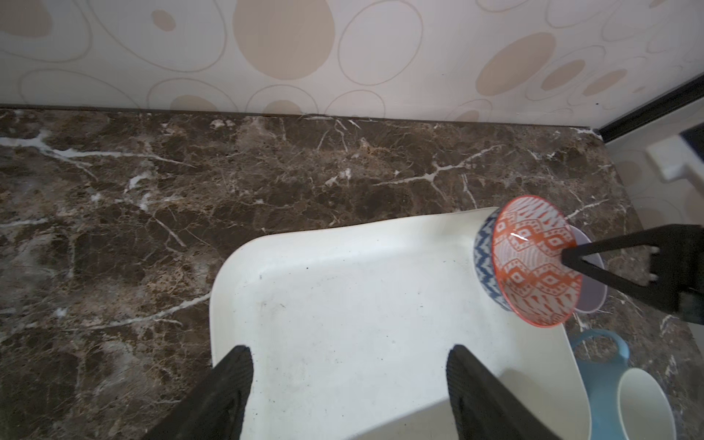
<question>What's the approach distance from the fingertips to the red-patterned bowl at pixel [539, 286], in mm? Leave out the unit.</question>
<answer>141</answer>
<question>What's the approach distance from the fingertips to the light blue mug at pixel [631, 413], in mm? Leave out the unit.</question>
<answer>93</answer>
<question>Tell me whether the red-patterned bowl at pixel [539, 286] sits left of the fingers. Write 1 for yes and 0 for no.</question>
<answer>0</answer>
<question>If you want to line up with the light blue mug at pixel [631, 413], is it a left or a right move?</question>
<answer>right</answer>
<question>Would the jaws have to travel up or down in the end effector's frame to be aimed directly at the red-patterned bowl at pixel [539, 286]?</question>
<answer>down</answer>
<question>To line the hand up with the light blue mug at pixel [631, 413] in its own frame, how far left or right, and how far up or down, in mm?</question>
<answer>right: 325; down: 222</answer>
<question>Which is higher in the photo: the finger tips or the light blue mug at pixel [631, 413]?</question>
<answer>the finger tips</answer>
